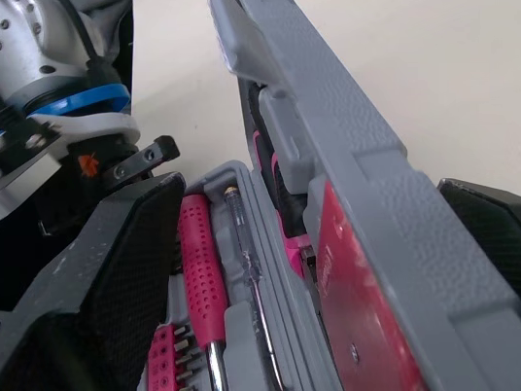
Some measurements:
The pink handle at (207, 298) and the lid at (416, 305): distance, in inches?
6.9
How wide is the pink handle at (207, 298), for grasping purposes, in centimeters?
2.1
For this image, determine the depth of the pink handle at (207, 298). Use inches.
8.2
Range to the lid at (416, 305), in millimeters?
54
